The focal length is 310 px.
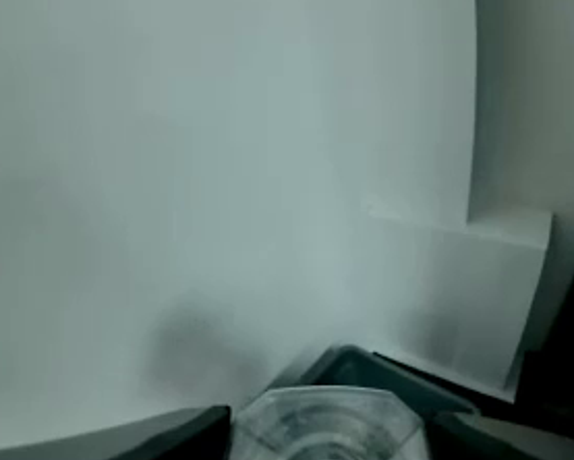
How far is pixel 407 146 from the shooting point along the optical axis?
37.1 centimetres

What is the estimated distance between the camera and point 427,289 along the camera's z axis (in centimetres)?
43.2

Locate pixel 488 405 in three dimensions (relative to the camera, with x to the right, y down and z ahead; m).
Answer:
(0.333, 0.291, 0.406)

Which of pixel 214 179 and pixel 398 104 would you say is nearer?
pixel 214 179

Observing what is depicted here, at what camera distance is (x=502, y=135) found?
34.8 cm

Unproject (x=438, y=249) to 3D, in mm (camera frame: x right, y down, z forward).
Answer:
(206, 24, 394)

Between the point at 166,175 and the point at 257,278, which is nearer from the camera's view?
the point at 166,175

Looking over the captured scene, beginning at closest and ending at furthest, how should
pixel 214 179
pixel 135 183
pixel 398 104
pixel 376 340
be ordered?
pixel 135 183
pixel 214 179
pixel 398 104
pixel 376 340

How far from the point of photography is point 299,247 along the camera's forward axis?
0.367 meters

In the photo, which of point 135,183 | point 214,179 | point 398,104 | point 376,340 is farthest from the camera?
point 376,340

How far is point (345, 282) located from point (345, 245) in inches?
2.33

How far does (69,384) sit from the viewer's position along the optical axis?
202 mm

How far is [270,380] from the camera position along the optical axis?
36.7cm

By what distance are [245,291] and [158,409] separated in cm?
14.4

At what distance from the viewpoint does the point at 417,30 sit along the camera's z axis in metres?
0.301

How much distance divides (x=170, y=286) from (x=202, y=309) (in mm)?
41

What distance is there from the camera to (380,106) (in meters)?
0.369

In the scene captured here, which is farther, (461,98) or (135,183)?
(461,98)

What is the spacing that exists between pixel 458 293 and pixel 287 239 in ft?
0.862

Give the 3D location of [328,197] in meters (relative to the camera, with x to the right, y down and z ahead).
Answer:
(0.051, -0.041, 0.389)

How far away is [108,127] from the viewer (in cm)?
20.5

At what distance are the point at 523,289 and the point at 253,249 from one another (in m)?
0.342

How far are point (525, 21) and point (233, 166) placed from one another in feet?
1.216
